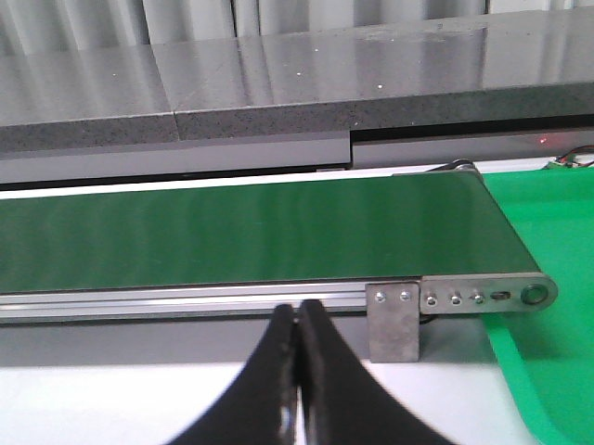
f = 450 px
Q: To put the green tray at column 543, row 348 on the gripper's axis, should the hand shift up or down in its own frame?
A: down
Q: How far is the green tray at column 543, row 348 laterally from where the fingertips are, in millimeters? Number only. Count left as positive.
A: -172
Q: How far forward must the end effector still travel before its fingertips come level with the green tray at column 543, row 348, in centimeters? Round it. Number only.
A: 17
